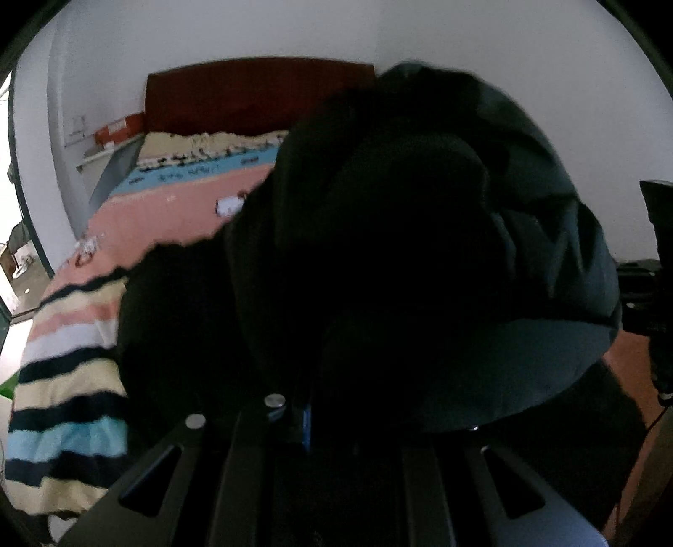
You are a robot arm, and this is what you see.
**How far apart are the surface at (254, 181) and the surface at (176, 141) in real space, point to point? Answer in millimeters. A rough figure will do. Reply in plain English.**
Straight-line distance, the surface at (254, 181) to the surface at (176, 141): 808 mm.

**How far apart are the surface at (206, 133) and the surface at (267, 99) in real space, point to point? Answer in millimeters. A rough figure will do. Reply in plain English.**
Straight-line distance, the surface at (206, 133) to the surface at (267, 99): 398 mm.

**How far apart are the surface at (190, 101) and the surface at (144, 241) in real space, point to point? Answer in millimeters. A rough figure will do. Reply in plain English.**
Straight-line distance, the surface at (190, 101) to the surface at (144, 241): 1174 mm.

